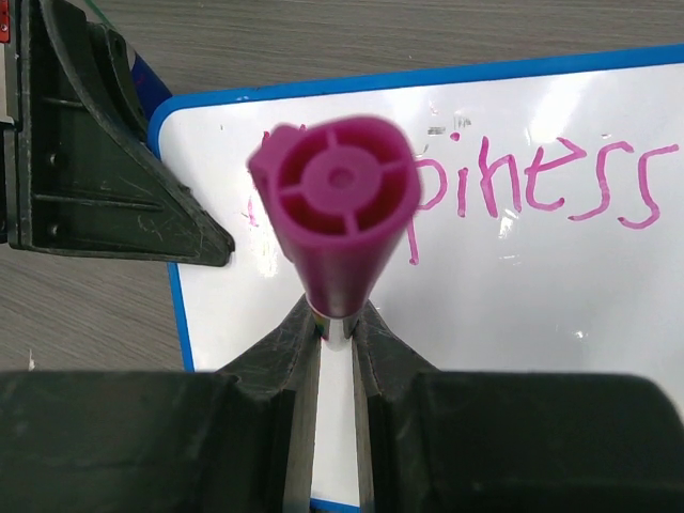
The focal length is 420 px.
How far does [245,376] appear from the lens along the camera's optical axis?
78 mm

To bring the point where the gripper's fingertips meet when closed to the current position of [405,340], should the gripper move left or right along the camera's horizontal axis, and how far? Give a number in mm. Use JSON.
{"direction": "right", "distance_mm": 30}

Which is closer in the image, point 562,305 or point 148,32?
point 562,305

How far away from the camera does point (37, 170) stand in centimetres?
16.7

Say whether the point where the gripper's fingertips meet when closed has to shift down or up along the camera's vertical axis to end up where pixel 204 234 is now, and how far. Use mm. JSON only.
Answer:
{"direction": "up", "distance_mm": 28}

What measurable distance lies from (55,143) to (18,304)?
0.839 ft

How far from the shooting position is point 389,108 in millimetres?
161

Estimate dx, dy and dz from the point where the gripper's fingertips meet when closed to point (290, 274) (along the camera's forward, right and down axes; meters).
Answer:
(0.042, -0.022, -0.010)

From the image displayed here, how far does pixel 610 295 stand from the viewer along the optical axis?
0.506 feet

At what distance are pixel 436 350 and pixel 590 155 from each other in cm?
9.5

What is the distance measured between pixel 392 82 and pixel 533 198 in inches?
2.70

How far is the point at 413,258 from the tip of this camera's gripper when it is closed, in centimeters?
4.3

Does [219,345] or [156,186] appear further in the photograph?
[219,345]

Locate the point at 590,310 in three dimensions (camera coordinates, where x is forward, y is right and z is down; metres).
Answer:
(0.157, 0.093, 0.021)

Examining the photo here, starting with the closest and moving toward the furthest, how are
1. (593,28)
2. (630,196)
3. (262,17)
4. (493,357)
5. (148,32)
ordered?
(630,196), (493,357), (593,28), (262,17), (148,32)

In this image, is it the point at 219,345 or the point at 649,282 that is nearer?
the point at 649,282

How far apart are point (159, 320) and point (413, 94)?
252 millimetres

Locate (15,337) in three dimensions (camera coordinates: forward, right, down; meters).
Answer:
(0.342, -0.271, 0.067)

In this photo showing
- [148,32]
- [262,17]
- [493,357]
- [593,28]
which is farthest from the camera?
[148,32]

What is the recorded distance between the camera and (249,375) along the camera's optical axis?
0.258 feet

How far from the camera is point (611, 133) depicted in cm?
14.3

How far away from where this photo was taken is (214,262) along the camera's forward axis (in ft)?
0.64

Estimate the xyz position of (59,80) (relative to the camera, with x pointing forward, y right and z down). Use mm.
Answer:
(168, -115, -71)

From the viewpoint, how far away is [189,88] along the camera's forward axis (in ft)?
1.28

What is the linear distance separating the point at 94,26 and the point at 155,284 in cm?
18.9

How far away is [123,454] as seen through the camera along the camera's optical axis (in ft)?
0.10

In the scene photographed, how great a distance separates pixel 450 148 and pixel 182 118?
0.12 metres
